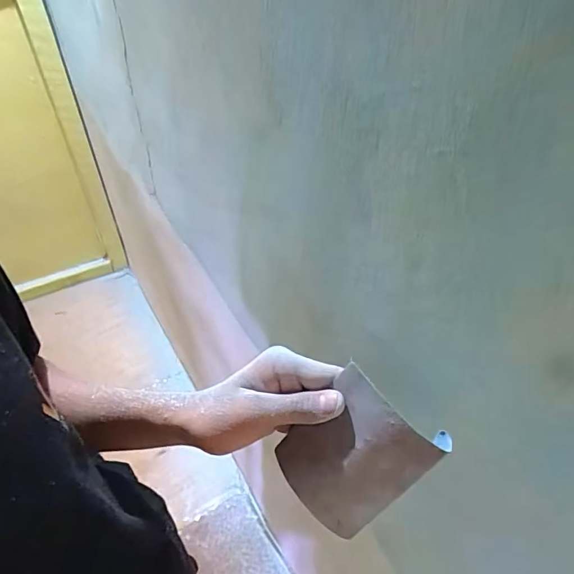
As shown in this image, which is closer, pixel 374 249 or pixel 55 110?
pixel 374 249

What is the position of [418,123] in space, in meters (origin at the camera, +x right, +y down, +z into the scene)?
(0.072, -0.089, 0.244)

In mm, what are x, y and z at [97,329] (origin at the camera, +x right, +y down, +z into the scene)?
(-818, 185, 1931)

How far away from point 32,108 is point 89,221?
493 mm

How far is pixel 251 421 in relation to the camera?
0.294 metres

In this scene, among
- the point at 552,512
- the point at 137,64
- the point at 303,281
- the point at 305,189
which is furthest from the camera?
the point at 137,64

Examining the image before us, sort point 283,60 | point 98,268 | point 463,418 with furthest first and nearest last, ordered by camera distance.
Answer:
point 98,268
point 283,60
point 463,418

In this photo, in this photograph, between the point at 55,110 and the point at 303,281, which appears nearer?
the point at 303,281

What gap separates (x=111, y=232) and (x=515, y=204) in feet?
6.133

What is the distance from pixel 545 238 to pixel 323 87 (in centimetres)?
17.5

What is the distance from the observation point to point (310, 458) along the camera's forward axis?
30.8 centimetres

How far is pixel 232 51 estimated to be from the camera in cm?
43.4

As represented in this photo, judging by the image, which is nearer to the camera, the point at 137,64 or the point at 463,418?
the point at 463,418

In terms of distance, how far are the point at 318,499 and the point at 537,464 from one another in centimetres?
13.9

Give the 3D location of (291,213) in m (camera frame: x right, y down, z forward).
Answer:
(0.005, -0.079, 0.478)

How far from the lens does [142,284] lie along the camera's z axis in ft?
6.427

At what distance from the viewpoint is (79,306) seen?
1922 millimetres

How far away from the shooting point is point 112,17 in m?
0.699

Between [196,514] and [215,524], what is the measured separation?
0.225 feet

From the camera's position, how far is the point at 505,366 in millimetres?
263

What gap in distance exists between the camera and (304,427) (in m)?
0.308

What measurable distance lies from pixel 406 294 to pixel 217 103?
1.056 ft

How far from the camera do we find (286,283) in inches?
22.18
